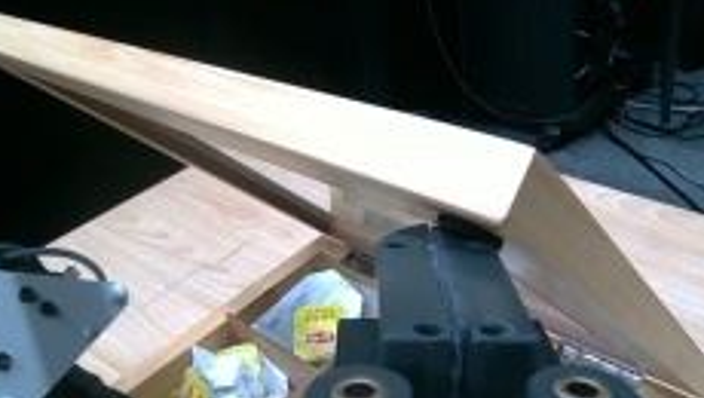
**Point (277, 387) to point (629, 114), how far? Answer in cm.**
I get 186.2 centimeters.

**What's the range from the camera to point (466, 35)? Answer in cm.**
It's roughly 175.8 centimeters from the lens.

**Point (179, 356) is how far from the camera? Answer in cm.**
Estimated at 33.5 centimeters.

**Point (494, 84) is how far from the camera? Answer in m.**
Looks like 1.790 meters.

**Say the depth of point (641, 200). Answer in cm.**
Looks like 50.7 centimeters.

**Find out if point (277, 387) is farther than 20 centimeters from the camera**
yep

